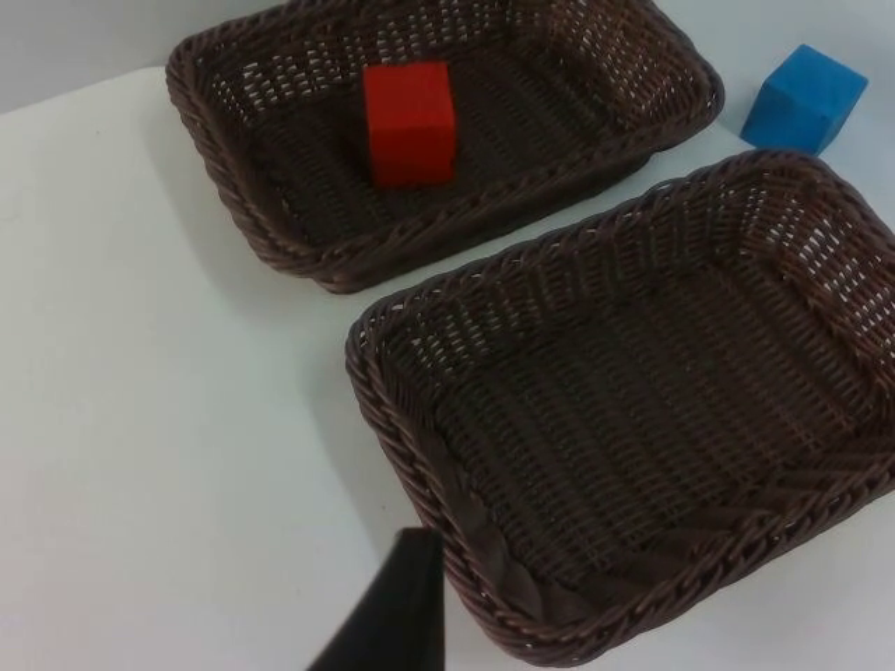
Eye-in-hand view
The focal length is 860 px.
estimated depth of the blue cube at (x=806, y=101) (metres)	0.531
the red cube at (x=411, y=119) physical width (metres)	0.049
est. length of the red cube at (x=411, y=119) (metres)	0.068
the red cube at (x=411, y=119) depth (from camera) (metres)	0.483
